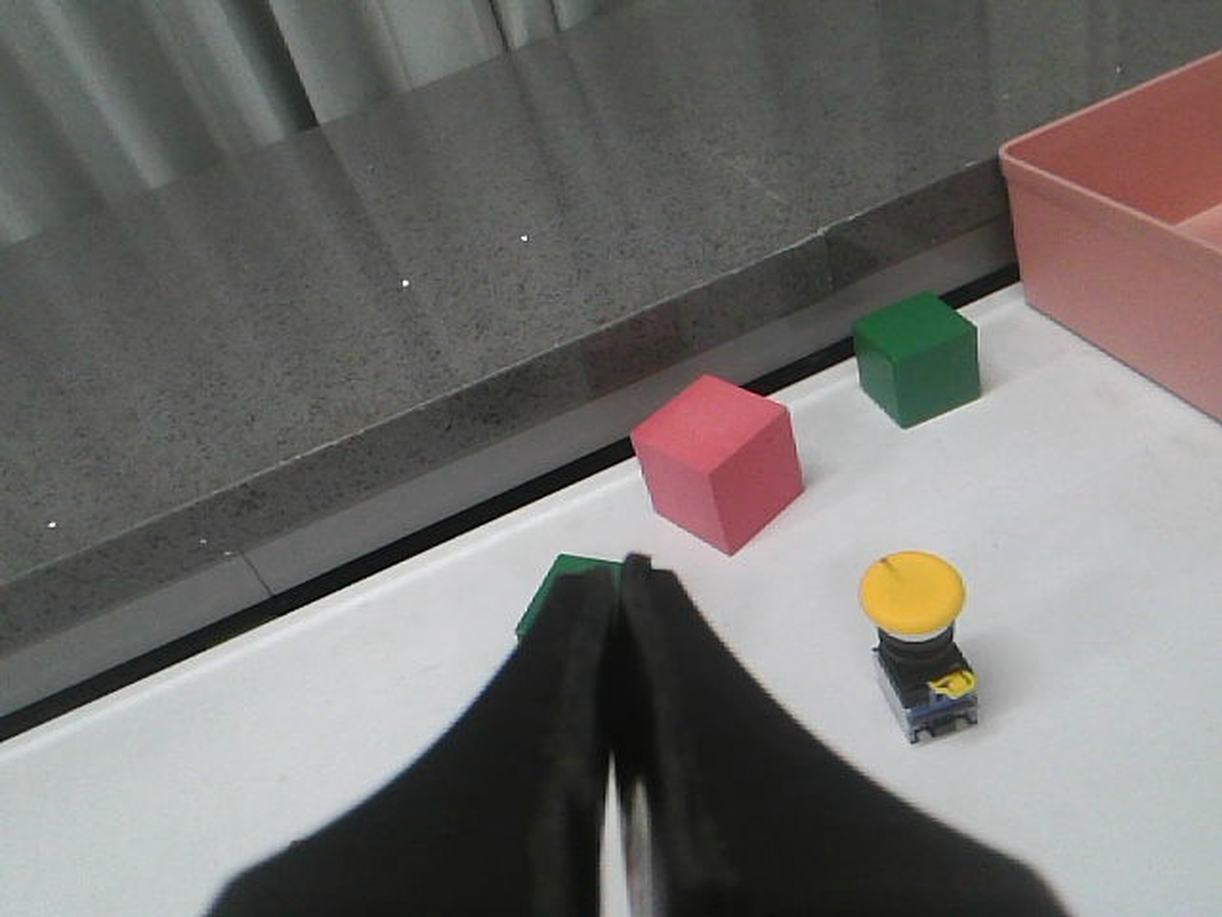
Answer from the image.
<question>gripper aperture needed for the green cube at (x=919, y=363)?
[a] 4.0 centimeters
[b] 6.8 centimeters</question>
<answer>b</answer>
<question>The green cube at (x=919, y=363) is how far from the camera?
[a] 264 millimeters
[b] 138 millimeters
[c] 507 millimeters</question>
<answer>c</answer>
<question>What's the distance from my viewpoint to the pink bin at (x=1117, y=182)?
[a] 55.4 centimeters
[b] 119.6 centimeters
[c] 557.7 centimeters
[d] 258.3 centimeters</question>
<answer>a</answer>
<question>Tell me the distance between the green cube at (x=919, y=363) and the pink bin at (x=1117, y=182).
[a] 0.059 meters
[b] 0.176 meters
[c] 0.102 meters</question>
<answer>b</answer>
